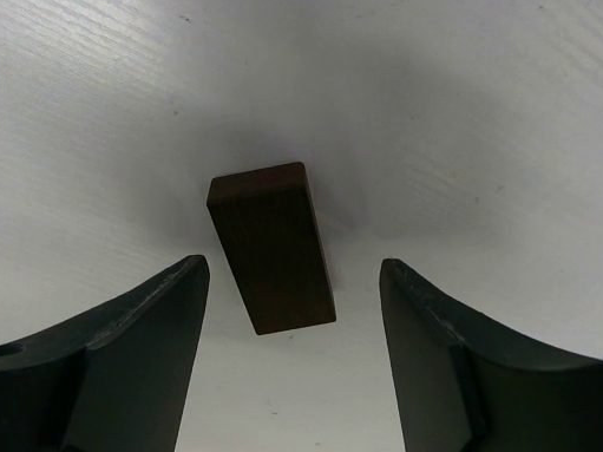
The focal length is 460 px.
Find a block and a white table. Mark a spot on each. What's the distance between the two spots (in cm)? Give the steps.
Block: at (270, 248), depth ≈ 14.3 cm
White table: at (504, 65), depth ≈ 13.0 cm
Difference in the image plane ≈ 8.5 cm
Depth difference = 14.3 - 13.0 = 1.3 cm
Distance = √(difference in the image plane² + depth difference²) = √(8.5² + 1.3²) = 8.6 cm
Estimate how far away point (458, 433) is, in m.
0.073
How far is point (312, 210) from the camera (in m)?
0.138
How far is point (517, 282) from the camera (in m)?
0.179
